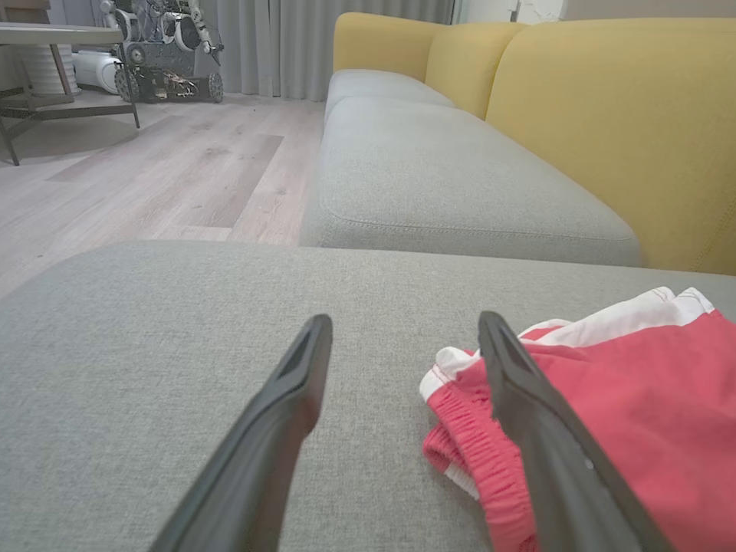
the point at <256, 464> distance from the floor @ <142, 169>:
1832 millimetres.
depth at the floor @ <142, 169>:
1598 millimetres.
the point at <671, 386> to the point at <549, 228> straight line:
394 millimetres.
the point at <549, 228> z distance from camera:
559 millimetres.
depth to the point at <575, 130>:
861 millimetres.
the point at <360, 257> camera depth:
385 millimetres.
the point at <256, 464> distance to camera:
64 millimetres.
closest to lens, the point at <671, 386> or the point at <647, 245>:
The point at <671, 386>.
